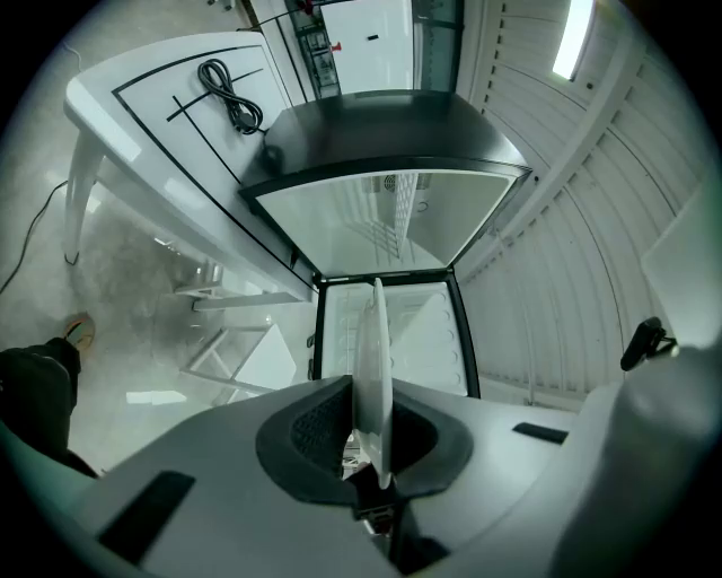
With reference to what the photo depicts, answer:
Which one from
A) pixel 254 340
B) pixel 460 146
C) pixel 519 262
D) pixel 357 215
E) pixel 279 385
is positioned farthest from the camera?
pixel 519 262

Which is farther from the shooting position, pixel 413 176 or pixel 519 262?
pixel 519 262

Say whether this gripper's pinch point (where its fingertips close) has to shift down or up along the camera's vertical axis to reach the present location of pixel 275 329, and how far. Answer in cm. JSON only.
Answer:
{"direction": "down", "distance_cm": 17.5}

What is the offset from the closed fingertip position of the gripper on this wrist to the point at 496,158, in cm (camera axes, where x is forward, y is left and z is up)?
(6.4, -19.0, 24.4)

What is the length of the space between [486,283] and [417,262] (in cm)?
292.4

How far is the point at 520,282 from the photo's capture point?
5.994 feet

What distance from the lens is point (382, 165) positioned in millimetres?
199

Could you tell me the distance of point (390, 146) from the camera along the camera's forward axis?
0.639 feet

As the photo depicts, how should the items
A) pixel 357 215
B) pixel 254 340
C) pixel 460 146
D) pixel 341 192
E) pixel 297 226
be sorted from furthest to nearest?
1. pixel 254 340
2. pixel 357 215
3. pixel 341 192
4. pixel 297 226
5. pixel 460 146

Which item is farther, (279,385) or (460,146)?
(279,385)

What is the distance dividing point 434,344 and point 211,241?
0.555 metres

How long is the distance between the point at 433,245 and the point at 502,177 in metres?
0.354

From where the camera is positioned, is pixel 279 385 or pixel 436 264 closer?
pixel 436 264

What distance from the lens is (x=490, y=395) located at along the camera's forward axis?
227.9cm

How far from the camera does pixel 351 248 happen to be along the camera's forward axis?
1.948 feet

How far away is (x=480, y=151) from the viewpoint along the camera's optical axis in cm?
17.9

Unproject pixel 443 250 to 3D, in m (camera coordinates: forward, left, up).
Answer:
(0.516, -0.266, 0.125)

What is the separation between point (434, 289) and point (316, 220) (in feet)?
1.417

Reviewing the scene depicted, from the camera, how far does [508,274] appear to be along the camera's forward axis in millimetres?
2081

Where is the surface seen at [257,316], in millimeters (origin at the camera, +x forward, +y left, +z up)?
(1282, 862, -234)

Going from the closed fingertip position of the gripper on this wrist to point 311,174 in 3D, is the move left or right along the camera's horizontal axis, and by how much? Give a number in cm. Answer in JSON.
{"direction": "left", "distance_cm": 7.7}

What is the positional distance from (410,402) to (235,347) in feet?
4.480

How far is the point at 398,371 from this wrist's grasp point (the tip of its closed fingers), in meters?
0.377

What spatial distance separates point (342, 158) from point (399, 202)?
26.7 cm

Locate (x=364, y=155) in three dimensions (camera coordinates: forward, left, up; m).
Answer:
(0.193, -0.004, 0.178)

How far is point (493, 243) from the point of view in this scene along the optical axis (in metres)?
2.114

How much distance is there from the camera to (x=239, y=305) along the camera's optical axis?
0.674 m
